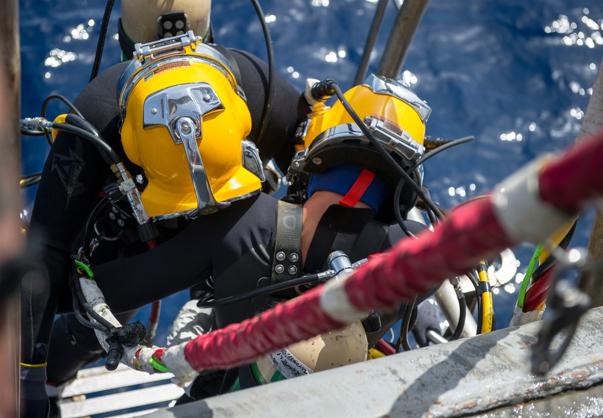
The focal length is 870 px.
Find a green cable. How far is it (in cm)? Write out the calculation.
Location: (529, 275)
Edge pixels: (518, 306), (540, 243)
Size in the image = sqrt((540 - 518)**2 + (306 - 243)**2) = 67 px
Actual size ~ 12.7 cm
Depth = focal length * actual size / size in the image = 870 * 12.7 / 67 = 164.9 cm
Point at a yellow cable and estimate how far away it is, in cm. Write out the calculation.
Location: (486, 300)
Edge pixels: (483, 260), (488, 332)
Size in the image = sqrt((488 - 483)**2 + (332 - 260)**2) = 72 px
Actual size ~ 16.2 cm
Depth = focal length * actual size / size in the image = 870 * 16.2 / 72 = 195.8 cm
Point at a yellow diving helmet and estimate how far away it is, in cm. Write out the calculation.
Location: (186, 128)
Edge pixels: (163, 40), (210, 212)
Size in the image = sqrt((210 - 163)**2 + (212 - 40)**2) = 178 px
Actual size ~ 37.1 cm
Depth = focal length * actual size / size in the image = 870 * 37.1 / 178 = 181.3 cm
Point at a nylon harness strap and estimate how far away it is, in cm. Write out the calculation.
Location: (287, 243)
Edge pixels: (284, 281), (290, 203)
Size in the image = sqrt((290 - 284)**2 + (281 - 203)**2) = 78 px
Actual size ~ 16.3 cm
Depth = focal length * actual size / size in the image = 870 * 16.3 / 78 = 181.8 cm
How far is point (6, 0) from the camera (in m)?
1.208
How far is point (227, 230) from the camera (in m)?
1.823
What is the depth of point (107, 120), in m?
1.920
